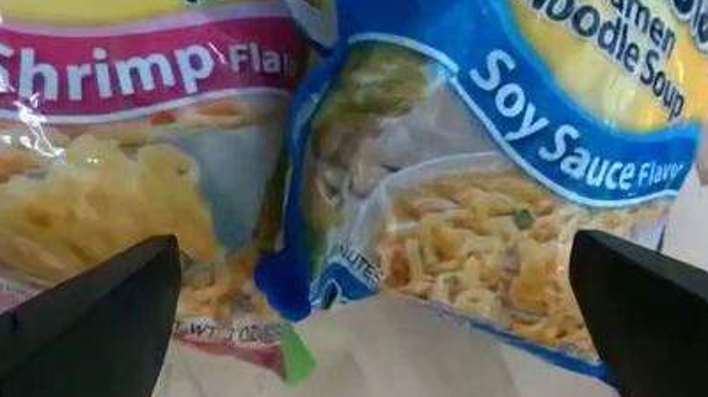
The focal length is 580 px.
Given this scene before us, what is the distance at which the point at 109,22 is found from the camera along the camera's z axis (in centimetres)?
10.5

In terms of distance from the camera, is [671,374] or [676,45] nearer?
[671,374]

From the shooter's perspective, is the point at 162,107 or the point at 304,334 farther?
the point at 304,334

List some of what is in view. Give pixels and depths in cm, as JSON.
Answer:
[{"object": "blue Soy Sauce packet", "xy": [549, 117], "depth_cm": 12.3}, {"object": "pink Chili Shrimp packet", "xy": [36, 82], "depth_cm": 9.9}]

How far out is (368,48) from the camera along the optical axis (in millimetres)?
104

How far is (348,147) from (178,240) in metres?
0.036

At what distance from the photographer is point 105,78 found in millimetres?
104

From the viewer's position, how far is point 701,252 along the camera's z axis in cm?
20.5

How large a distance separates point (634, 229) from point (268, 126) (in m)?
0.097

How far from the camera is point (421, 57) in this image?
10.5 centimetres

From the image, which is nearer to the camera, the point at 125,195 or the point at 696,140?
the point at 125,195

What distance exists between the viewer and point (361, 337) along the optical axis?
0.581ft

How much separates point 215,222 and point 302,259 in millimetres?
18

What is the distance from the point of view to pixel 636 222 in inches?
5.87

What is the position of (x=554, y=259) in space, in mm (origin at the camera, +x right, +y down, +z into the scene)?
(47, 14, 138)

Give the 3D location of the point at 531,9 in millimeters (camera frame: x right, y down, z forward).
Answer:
(35, -38, 114)

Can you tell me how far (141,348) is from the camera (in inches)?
3.55

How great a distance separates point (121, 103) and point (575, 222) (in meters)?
0.102
